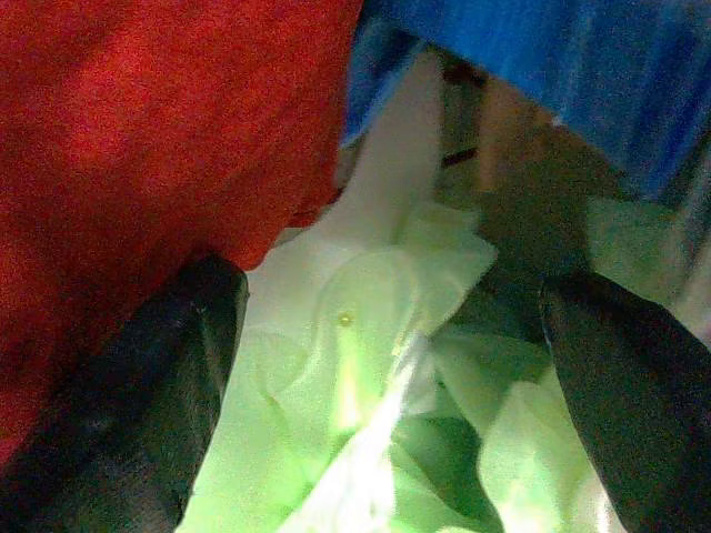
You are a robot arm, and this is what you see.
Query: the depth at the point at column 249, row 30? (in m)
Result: 0.069 meters
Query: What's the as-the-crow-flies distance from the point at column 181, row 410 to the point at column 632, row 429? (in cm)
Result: 6.8 centimeters
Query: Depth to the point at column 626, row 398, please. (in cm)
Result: 7.0 centimeters
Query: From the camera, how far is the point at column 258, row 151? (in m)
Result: 0.086 meters
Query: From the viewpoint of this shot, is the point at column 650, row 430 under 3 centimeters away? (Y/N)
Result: N
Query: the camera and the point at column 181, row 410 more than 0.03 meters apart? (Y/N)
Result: Y
